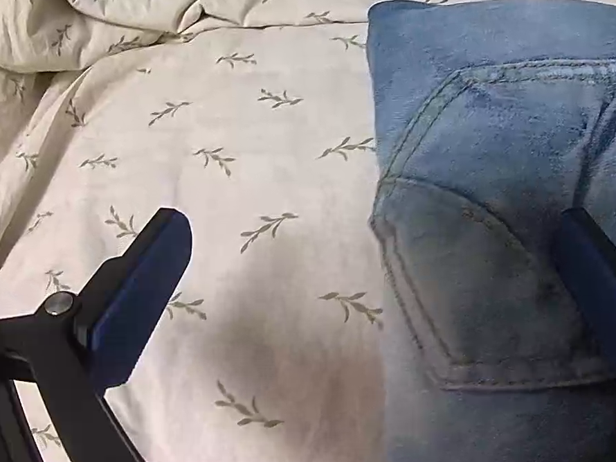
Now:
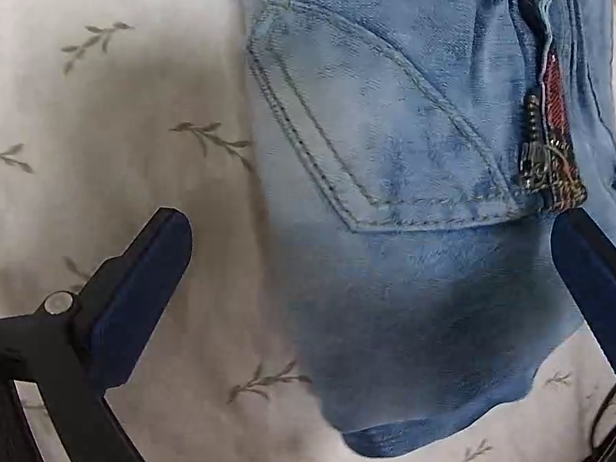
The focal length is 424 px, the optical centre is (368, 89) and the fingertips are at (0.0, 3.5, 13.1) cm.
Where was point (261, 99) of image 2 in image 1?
[381, 268]
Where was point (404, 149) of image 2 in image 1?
[491, 310]
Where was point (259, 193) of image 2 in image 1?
[384, 355]
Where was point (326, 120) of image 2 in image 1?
[419, 286]
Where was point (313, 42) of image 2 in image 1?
[411, 214]
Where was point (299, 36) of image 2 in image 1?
[402, 209]
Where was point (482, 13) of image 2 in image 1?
[595, 166]
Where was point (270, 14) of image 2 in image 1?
[383, 192]
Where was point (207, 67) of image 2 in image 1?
[357, 244]
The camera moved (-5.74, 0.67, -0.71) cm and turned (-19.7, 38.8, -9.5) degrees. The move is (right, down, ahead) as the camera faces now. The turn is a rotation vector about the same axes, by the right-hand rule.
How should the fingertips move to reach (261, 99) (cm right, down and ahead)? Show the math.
Match in image 1: (381, 268)
Lens distortion: small
Corrected for the turn = (381, 268) rotated by (19.7, -38.8, 9.5) degrees = (35, 104)
Disparity in x = 35 - 261 = -226 px
Pixels from centre = 35 - 368 = -333 px
Depth = (focal length * move right - pixels from centre * move ahead) / disparity = (424 * (-5.74) - (-333) * (-0.71)) / (-226) = (-2433.76 - 236.43) / (-226) = -2670.19 / (-226) = 11.8 cm
Right of the camera = (x - centre x) * depth / focal length = (261 - 368) * 11.8 / 424 = -3.0 cm
Down from the camera = (y - centre y) * depth / focal length = (99 - 89) * 11.8 / 424 = 0.3 cm
From the fingertips = (right, down, depth) - fingertips = (-3.0, 0.3, 11.8) - (0.0, 3.5, 13.1) = (-3.0, -3.2, -1.3) cm
Between the fingers? no
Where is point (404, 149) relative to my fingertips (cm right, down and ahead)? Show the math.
Match in image 1: (491, 310)
Lens distortion: noticeable, but triangulation still works here
Corrected for the turn = (491, 310) rotated by (19.7, -38.8, 9.5) degrees = (167, 143)
Disparity in x = 167 - 404 = -237 px
Pixels from centre = 167 - 368 = -201 px
Depth = (focal length * move right - pixels from centre * move ahead) / disparity = (424 * (-5.74) - (-201) * (-0.71)) / (-237) = (-2433.76 - 142.71) / (-237) = -2576.47 / (-237) = 10.9 cm
Right of the camera = (x - centre x) * depth / focal length = (404 - 368) * 10.9 / 424 = 0.9 cm
Down from the camera = (y - centre y) * depth / focal length = (149 - 89) * 10.9 / 424 = 1.5 cm
From the fingertips = (right, down, depth) - fingertips = (0.9, 1.5, 10.9) - (0.0, 3.5, 13.1) = (0.9, -2.0, -2.2) cm
Between the fingers? no
